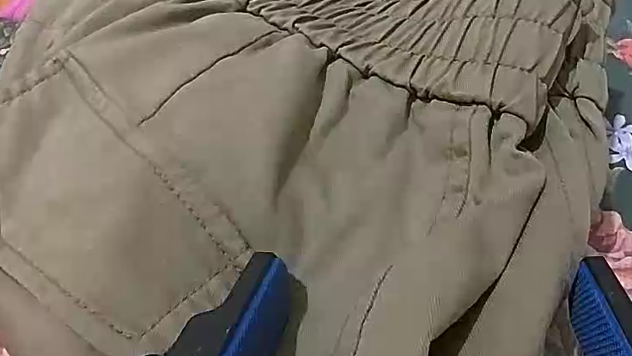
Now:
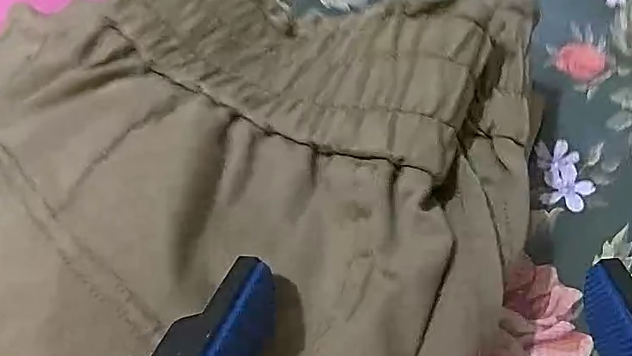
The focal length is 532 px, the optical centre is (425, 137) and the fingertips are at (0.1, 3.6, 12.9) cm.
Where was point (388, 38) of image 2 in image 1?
[489, 1]
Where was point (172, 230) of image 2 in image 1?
[267, 151]
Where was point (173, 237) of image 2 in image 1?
[268, 157]
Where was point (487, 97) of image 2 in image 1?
[572, 66]
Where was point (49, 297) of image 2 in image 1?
[125, 204]
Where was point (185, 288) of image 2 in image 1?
[279, 207]
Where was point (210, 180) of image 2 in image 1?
[307, 109]
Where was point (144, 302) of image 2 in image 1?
[235, 217]
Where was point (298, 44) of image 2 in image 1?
[391, 3]
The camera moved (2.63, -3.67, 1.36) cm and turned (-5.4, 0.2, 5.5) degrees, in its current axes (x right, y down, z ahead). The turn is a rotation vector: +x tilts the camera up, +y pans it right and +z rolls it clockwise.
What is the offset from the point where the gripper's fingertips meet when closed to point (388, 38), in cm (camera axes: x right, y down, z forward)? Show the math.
In image 1: (489, 1)
Lens distortion: small
Without the rotation = (489, 1) rotated by (5.4, -0.2, -5.5) degrees = (473, -59)
Shift in y = -59 - 38 = -97 px
Pixels from centre = -59 - 137 = -196 px
Depth = (focal length * move down - pixels from centre * move ahead) / shift = (532 * (-3.67) - (-196) * 1.36) / (-97) = (-1952.44 - (-266.56)) / (-97) = -1685.88 / (-97) = 17.4 cm
Right of the camera = (x - centre x) * depth / focal length = (388 - 425) * 17.4 / 532 = -1.2 cm
Down from the camera = (y - centre y) * depth / focal length = (38 - 137) * 17.4 / 532 = -3.2 cm
From the fingertips = (right, down, depth) - fingertips = (-1.2, -3.2, 17.4) - (0.1, 3.6, 12.9) = (-1.3, -6.8, 4.5) cm
Between the fingers? no
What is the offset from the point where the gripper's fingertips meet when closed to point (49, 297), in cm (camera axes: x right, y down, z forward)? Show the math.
In image 1: (125, 204)
Lens distortion: too large to triangulate
Estimated depth ≈ 11.9 cm
Right of the camera ≈ -10.8 cm
Down from the camera ≈ 4.6 cm
From the fingertips = (right, down, depth) - fingertips = (-10.8, 4.6, 11.9) - (0.1, 3.6, 12.9) = (-10.9, 1.0, -1.0) cm
Between the fingers? no
